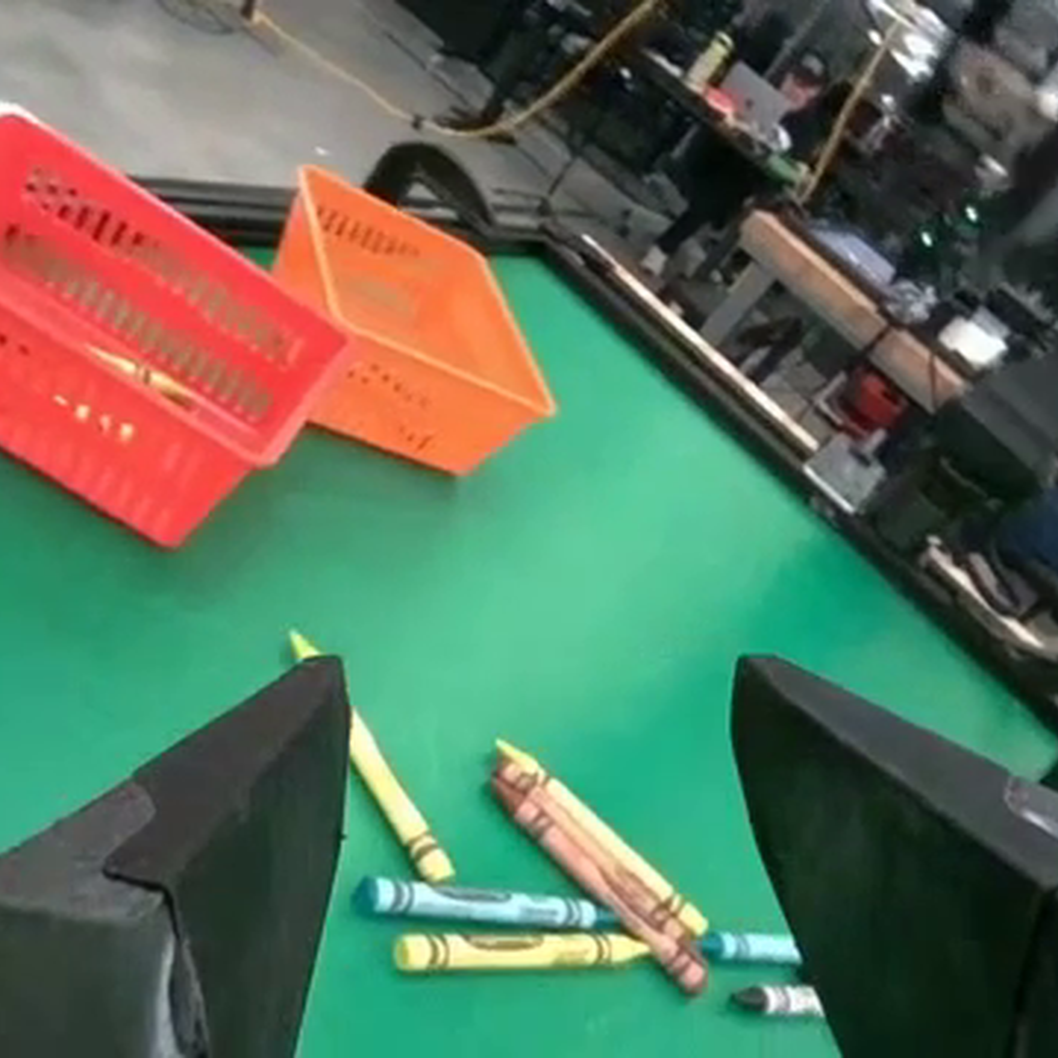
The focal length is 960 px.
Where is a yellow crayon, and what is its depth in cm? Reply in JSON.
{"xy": [395, 812], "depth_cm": 27.1}
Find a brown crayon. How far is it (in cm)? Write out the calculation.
Position in the image: (683, 965)
Opposite edges: (493, 775), (703, 985)
Span in pixels = sqrt((703 - 493)^2 + (985 - 775)^2) = 297 px
Physical span: about 9.0 cm
Depth = focal length * physical span / span in pixels = 960 * 9.0 / 297 = 29.1 cm
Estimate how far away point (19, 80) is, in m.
1.909
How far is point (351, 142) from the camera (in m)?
2.756
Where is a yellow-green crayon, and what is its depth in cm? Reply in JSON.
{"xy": [427, 953], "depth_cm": 24.4}
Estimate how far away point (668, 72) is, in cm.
334.2
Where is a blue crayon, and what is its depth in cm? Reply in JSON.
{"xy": [395, 897], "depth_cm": 24.9}
